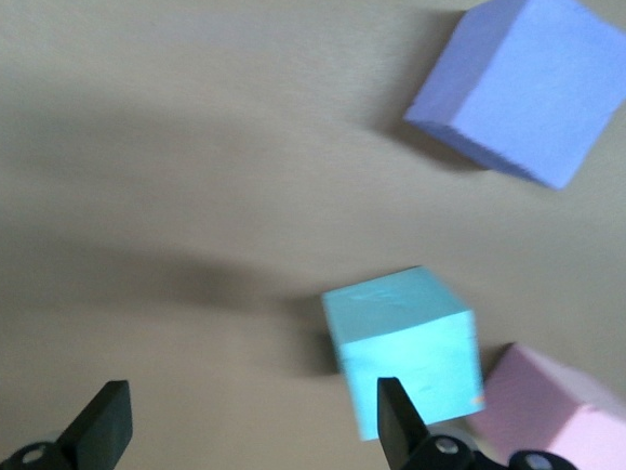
If this photo were turned upside down, which would then appear lower in it: the purple block seen at (x=523, y=89) or the teal-blue block seen at (x=401, y=326)?
the purple block

To decrease the gap between the teal-blue block seen at (x=401, y=326) and the purple block seen at (x=523, y=89) by moving only the teal-blue block seen at (x=401, y=326), do I sweep it right or left in the image?
right

Which side of the image centre has room free of the purple block seen at (x=523, y=89), left or right?
left

